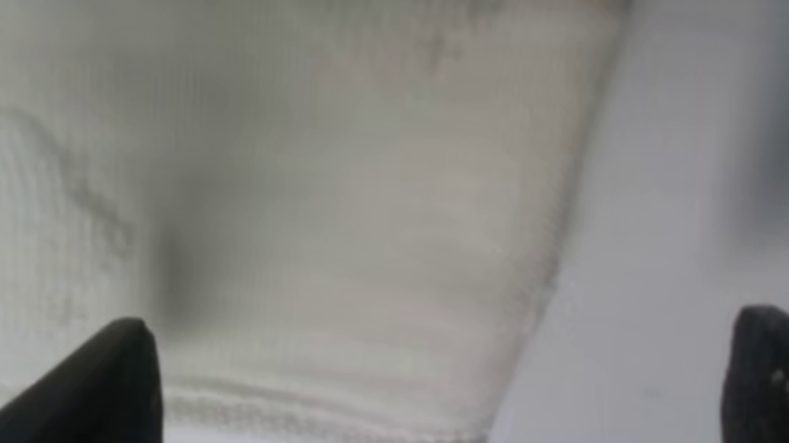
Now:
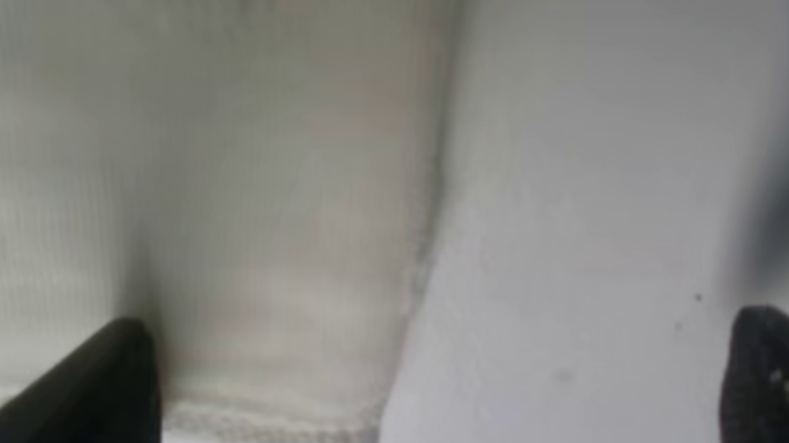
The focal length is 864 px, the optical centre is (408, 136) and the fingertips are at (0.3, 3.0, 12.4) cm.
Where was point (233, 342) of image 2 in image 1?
[356, 360]
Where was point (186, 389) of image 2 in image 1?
[319, 398]
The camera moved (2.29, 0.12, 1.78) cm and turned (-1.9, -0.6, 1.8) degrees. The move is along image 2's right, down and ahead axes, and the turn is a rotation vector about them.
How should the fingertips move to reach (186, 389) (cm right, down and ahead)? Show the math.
Same point in image 1: (319, 398)
Lens distortion: small
Without the rotation = (319, 398) rotated by (1.9, 0.6, -1.8) degrees = (337, 369)
Disparity in x = 337 - 186 = 151 px
Pixels from centre = 337 - 408 = -71 px
Depth = (focal length · move right - pixels from centre · move ahead) / disparity = (864 · 2.29 - (-71) · 1.78) / 151 = (1978.56 - (-126.38)) / 151 = 2104.94 / 151 = 13.9 cm
Right of the camera = (x - centre x) · depth / focal length = (186 - 408) · 13.9 / 864 = -3.6 cm
Down from the camera = (y - centre y) · depth / focal length = (389 - 136) · 13.9 / 864 = 4.1 cm
From the fingertips = (right, down, depth) - fingertips = (-3.6, 4.1, 13.9) - (0.3, 3.0, 12.4) = (-3.9, 1.1, 1.5) cm
Between the fingers? maybe
